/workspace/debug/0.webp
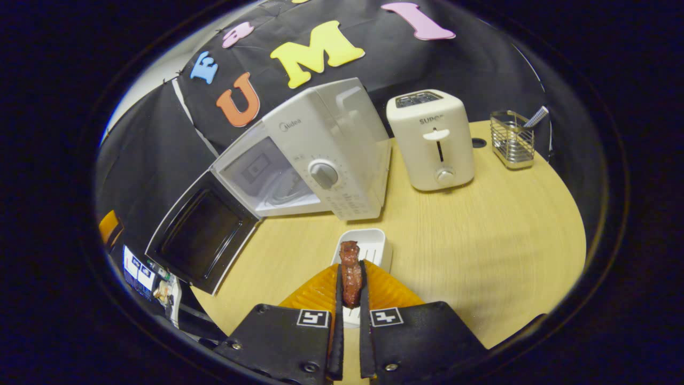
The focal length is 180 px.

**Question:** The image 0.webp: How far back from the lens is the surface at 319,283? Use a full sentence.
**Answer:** Looking through the camera, the surface at 319,283 is about 10.0cm away.

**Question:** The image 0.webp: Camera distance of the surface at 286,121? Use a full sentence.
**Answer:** The range from the camera to the surface at 286,121 is 17.4cm.

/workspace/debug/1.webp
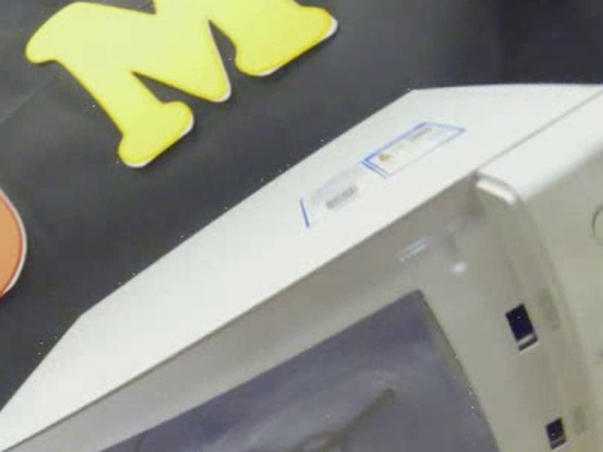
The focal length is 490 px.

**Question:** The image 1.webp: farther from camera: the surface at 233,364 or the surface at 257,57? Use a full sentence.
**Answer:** Of the surface at 233,364 and the surface at 257,57, the more remote from the camera is the surface at 257,57.

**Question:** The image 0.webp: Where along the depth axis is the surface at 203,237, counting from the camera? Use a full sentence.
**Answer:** The surface at 203,237 sits 35.7cm from the camera.

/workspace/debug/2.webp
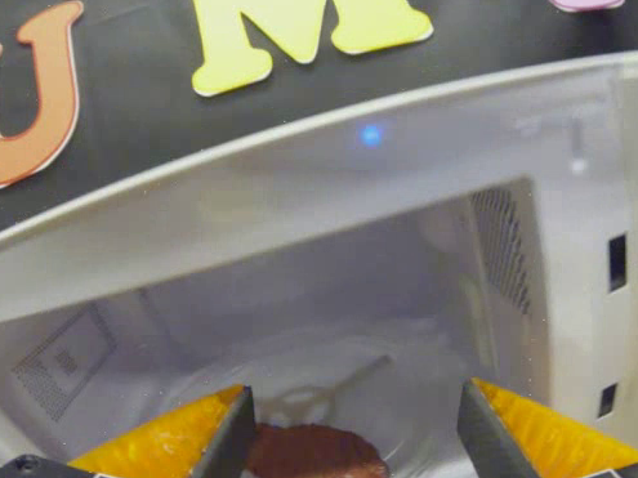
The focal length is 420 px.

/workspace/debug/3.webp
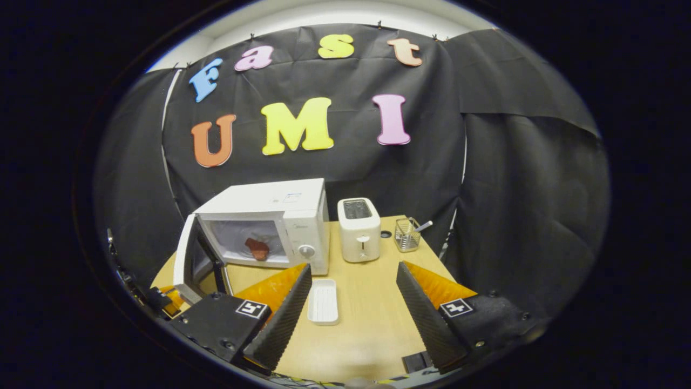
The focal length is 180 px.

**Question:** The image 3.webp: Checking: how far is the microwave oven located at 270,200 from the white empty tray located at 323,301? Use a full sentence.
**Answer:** In the real scene, the microwave oven located at 270,200 and the white empty tray located at 323,301 are separated by 35.2cm, point to point.

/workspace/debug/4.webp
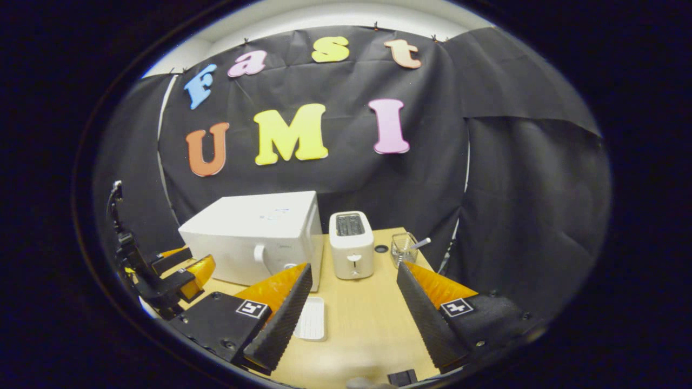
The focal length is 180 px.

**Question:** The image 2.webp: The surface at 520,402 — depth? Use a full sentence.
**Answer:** Along the camera's viewing axis, the surface at 520,402 is 11.4cm out.

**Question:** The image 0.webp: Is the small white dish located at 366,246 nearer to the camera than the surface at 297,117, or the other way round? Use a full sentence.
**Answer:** Comparing the surface at 297,117 with the small white dish located at 366,246, the nearer to the camera is the surface at 297,117.

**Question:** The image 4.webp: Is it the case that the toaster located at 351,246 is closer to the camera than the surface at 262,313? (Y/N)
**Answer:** N

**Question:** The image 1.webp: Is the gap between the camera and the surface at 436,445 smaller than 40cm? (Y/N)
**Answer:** Y

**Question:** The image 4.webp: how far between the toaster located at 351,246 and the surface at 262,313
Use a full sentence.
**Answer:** The vector from the toaster located at 351,246 to the surface at 262,313 has a length of 40.1cm.

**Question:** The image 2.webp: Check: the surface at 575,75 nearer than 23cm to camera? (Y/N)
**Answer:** Y

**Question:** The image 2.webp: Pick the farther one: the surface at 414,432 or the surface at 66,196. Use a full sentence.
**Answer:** Of the two, the surface at 414,432 and the surface at 66,196, the farther is the surface at 66,196.

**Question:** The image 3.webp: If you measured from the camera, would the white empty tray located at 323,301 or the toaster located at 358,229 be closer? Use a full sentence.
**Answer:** Between the toaster located at 358,229 and the white empty tray located at 323,301, the nearer to the camera turns out to be the white empty tray.

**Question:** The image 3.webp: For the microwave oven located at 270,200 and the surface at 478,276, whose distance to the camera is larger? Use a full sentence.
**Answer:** Between the surface at 478,276 and the microwave oven located at 270,200, the one that lies farther from the camera is the surface at 478,276.

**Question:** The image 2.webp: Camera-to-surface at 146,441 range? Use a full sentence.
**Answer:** From the lens, the surface at 146,441 is about 9.8cm away.

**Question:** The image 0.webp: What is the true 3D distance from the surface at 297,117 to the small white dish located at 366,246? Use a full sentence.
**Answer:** distance from the surface at 297,117 to the small white dish located at 366,246 is roughly 22.2cm

